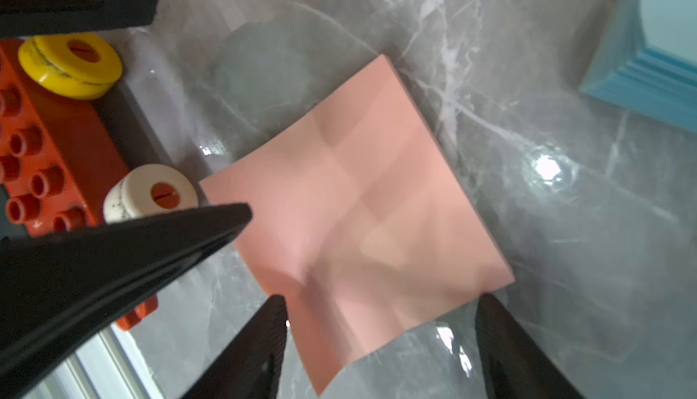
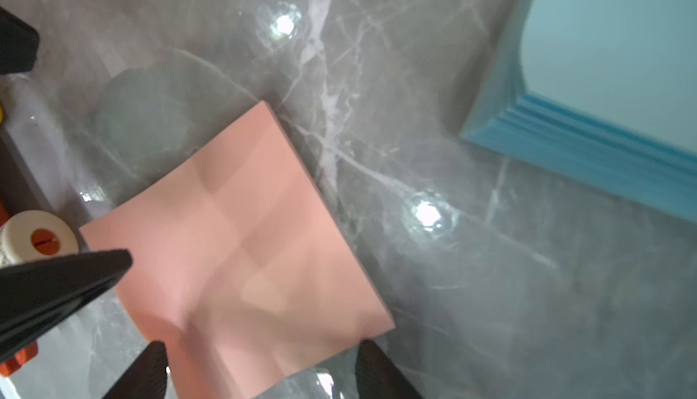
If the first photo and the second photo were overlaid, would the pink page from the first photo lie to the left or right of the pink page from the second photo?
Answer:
Right.
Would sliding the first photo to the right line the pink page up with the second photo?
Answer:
No.
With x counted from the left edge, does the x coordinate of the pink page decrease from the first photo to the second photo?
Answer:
Yes.
